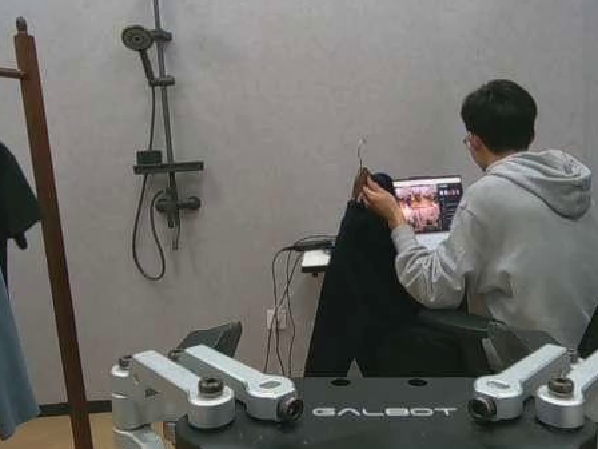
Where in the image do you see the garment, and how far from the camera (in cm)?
(351, 289), 135.7 cm

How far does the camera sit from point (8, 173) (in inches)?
47.34

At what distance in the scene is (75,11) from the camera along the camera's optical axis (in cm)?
222.7

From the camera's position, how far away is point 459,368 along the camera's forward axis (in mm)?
1357

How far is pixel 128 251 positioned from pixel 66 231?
0.282 m

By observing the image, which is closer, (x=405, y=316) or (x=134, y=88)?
(x=405, y=316)

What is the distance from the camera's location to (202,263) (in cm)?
234.3

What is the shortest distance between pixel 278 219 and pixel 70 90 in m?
1.036

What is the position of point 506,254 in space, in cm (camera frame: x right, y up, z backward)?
(47.8, -6.9, -116.9)

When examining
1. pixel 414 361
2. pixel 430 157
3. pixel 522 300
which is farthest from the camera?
pixel 430 157

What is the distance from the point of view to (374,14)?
214.5 cm

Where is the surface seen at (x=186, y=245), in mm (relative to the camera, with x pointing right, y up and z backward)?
(-487, -90, -2336)

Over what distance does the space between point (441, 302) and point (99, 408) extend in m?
1.839

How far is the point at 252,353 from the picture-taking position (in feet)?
7.807

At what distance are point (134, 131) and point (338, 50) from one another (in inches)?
36.80

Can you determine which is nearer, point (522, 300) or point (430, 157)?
point (522, 300)

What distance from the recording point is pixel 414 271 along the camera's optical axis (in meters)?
1.273

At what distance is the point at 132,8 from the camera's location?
2209 millimetres
